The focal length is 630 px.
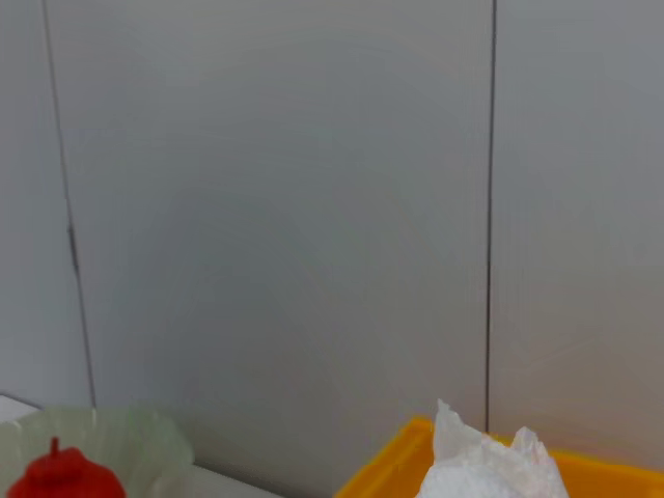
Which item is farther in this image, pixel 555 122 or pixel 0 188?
pixel 0 188

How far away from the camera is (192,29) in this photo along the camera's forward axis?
46.8cm

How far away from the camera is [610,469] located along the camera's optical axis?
34.0cm

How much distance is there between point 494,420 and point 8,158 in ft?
1.71

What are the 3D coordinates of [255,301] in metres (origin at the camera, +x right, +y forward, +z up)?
(-0.065, 0.491, -0.040)

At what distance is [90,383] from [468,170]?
1.485 ft

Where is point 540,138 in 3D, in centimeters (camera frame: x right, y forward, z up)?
(11.2, 35.2, 6.2)

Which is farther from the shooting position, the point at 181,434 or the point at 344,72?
the point at 181,434

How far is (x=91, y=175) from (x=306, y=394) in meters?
0.28

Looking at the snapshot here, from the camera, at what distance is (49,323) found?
2.135ft

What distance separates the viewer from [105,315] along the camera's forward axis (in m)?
0.60

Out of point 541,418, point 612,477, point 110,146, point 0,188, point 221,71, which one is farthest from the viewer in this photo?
point 0,188

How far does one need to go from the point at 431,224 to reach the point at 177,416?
0.31 meters

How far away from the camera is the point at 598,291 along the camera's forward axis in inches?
13.87

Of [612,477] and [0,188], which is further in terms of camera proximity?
[0,188]

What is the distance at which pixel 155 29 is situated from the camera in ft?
1.60

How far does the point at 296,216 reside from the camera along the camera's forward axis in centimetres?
45.3

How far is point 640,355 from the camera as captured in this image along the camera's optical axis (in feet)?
1.14

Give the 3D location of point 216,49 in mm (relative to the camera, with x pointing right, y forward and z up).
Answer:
(-89, 460, 146)

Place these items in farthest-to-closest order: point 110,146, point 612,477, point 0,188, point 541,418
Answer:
point 0,188 → point 110,146 → point 541,418 → point 612,477

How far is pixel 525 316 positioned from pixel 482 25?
0.17 m

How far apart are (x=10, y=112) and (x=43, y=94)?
0.187 feet

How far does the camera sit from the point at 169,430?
0.52 metres
